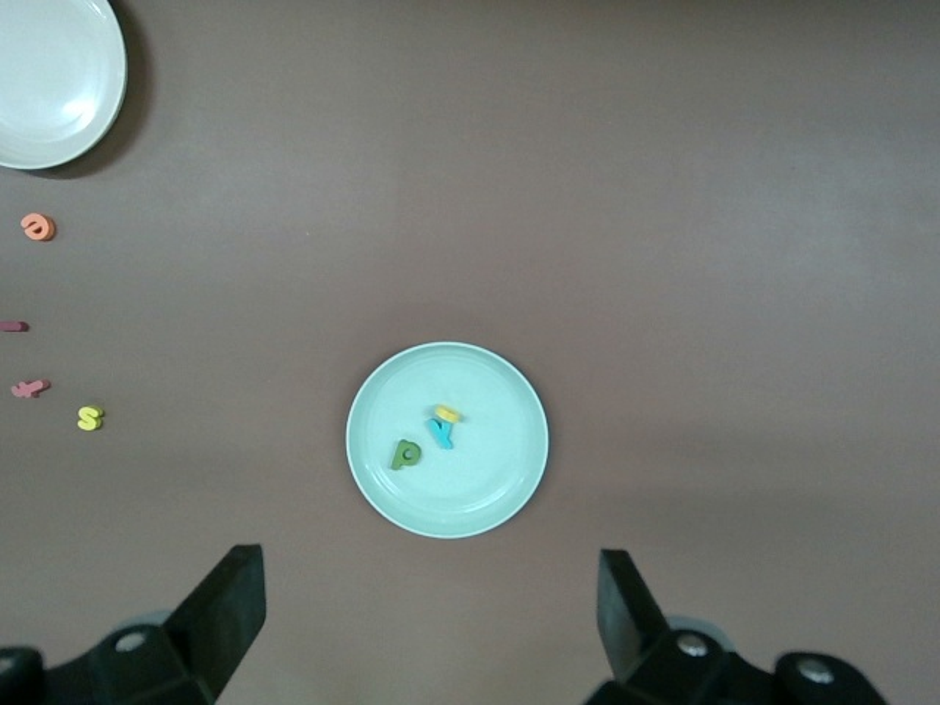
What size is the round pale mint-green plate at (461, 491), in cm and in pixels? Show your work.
True size ≈ 19.8 cm
Edge pixels: (347, 440), (548, 440)
Size in the image = 548 − 347 = 201 px
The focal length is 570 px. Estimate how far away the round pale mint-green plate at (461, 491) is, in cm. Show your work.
Distance from the camera = focal length × true size ÷ size in the image = 570 × 19.8 ÷ 201 = 56.1 cm
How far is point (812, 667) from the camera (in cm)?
9.6
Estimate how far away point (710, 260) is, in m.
0.552
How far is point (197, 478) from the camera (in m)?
0.592
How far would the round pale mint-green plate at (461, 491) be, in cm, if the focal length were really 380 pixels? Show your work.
Distance from the camera = focal length × true size ÷ size in the image = 380 × 19.8 ÷ 201 = 37.4 cm
